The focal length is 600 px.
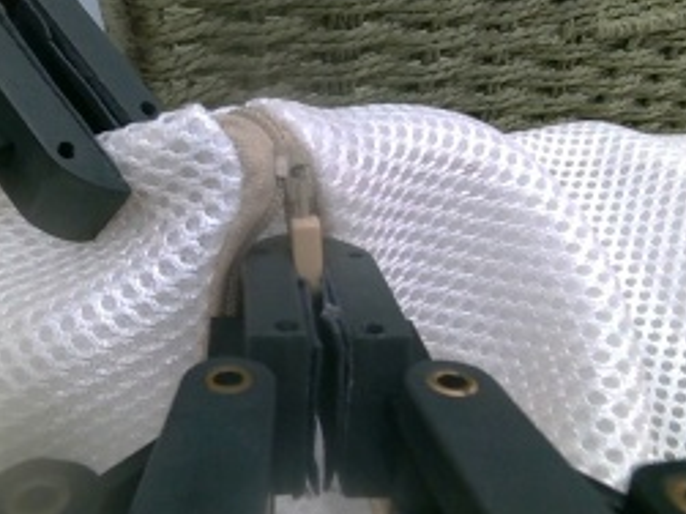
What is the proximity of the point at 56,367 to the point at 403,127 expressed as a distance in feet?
0.230

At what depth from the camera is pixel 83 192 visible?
92 mm

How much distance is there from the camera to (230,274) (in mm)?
92

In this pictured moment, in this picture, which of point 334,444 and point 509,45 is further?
point 509,45

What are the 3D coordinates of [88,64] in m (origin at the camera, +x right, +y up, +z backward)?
(-0.045, 0.034, -0.099)

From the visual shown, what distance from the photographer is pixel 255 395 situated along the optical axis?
66 mm

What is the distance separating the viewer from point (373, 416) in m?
0.078

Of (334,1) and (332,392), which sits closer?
(332,392)

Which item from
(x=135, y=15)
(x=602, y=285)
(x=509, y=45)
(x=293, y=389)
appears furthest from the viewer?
(x=509, y=45)

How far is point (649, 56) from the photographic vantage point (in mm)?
230

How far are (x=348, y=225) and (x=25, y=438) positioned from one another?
0.205 feet

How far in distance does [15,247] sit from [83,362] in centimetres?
2.3

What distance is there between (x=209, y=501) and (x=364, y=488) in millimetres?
33

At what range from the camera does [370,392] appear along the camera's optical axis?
0.077m

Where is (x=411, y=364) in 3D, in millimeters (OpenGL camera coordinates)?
(8, -13, -77)

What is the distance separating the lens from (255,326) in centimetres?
7.5

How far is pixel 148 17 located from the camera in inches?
5.73

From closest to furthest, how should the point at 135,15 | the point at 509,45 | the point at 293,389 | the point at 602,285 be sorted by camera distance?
the point at 293,389
the point at 602,285
the point at 135,15
the point at 509,45

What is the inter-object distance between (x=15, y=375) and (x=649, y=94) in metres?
0.245

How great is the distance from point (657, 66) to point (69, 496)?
0.248m

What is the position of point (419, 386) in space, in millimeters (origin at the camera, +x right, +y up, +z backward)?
(9, -15, -71)

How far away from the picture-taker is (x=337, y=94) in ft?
0.612
